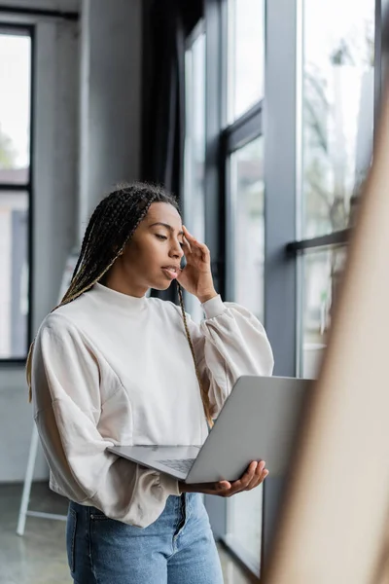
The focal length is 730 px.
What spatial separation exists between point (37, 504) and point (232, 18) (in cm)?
294

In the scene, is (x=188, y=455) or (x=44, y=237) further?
(x=44, y=237)

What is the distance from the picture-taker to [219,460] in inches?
41.9

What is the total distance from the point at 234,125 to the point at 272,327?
1.15 m

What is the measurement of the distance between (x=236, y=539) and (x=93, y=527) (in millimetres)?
2376

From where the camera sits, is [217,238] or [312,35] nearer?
[312,35]

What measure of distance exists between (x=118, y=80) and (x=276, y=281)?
7.93ft

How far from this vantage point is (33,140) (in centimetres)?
505

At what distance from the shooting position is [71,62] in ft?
16.6

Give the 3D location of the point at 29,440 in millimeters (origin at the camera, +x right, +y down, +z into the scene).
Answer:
(-1125, 1012, 4961)

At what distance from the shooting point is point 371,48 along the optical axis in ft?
7.30

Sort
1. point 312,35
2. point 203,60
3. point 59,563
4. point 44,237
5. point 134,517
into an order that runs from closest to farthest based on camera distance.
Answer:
point 134,517 < point 312,35 < point 59,563 < point 203,60 < point 44,237

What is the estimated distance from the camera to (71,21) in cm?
506

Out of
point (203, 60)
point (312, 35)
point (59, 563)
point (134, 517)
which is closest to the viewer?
point (134, 517)

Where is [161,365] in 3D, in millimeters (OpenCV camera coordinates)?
(-61, 137, 1356)

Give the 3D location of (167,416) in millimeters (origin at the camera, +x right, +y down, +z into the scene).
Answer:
(-48, 223, 1306)

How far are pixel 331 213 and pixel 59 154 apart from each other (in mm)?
3011

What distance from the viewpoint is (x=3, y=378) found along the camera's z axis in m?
4.94

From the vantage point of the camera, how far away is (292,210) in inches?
110

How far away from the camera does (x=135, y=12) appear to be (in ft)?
15.4

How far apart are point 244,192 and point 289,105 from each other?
0.78 m

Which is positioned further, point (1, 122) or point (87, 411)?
point (1, 122)

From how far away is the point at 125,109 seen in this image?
4.67 metres
